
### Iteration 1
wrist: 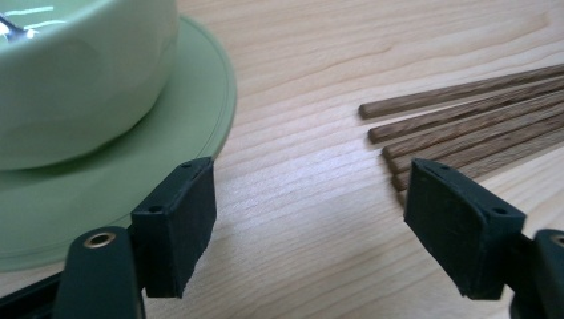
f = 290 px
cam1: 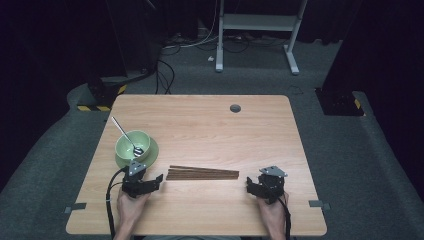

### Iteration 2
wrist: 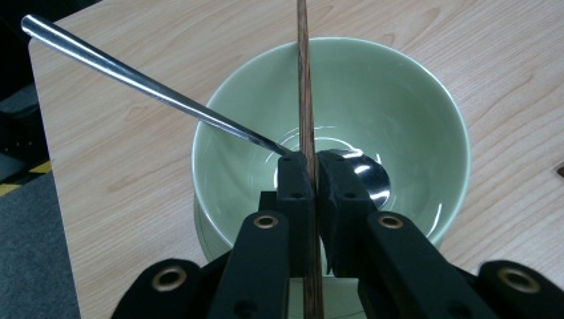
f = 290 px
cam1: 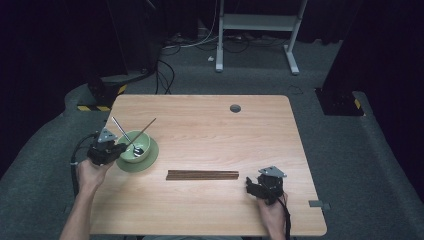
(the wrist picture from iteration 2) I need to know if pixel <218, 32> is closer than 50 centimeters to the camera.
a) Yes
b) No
a) Yes
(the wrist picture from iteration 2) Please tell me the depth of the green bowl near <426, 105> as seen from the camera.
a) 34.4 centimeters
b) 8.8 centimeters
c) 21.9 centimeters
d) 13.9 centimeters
d) 13.9 centimeters
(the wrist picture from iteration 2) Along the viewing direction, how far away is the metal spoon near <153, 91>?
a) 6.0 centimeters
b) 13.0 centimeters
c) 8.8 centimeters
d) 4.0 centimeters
b) 13.0 centimeters
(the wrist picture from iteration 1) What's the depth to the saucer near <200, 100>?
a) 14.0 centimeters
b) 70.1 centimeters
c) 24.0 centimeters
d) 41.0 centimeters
a) 14.0 centimeters
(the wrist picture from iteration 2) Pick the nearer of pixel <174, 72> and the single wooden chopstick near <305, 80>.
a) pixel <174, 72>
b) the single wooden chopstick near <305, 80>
b) the single wooden chopstick near <305, 80>
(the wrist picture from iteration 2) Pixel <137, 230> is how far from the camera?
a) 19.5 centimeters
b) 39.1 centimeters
a) 19.5 centimeters
